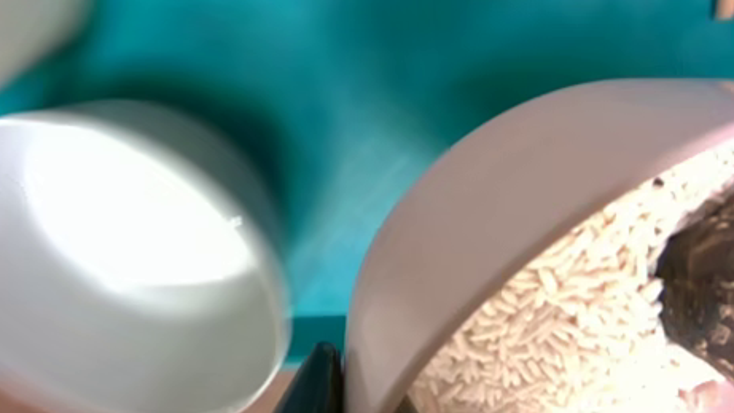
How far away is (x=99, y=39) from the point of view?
0.161 meters

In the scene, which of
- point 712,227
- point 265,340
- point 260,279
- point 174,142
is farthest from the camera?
point 260,279

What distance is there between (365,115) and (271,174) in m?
0.041

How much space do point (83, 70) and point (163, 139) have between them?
5.1 centimetres

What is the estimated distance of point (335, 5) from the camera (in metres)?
0.151

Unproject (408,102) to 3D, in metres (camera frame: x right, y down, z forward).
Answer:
(0.013, -0.033, 0.165)

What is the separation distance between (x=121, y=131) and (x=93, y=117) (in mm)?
12

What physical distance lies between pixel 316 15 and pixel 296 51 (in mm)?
13

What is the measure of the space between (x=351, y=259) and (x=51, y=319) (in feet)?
0.368

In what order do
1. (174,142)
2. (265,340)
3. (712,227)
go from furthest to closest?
(265,340), (174,142), (712,227)

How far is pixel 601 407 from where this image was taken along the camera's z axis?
0.126 meters

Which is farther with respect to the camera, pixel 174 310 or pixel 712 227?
pixel 174 310

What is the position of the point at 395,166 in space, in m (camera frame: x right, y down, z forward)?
(0.010, -0.014, 0.178)

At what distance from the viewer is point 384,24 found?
0.501ft

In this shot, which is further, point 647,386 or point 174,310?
point 174,310

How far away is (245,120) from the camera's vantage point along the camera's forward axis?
17.2 cm

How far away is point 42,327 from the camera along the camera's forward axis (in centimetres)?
18.2

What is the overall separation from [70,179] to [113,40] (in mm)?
56

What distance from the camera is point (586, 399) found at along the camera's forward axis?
12.5 cm

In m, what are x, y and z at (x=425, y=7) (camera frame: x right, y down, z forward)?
(0.017, -0.058, 0.149)

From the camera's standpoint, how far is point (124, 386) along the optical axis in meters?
0.189

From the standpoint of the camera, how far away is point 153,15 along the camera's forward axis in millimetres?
156

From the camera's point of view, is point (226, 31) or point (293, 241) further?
point (293, 241)
